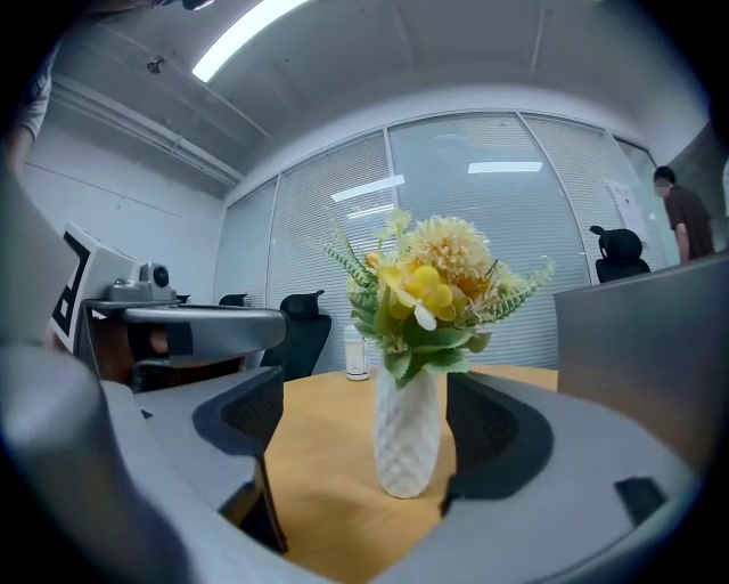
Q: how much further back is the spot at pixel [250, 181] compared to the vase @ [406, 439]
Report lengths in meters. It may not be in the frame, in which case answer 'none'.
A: ~1.54 m.
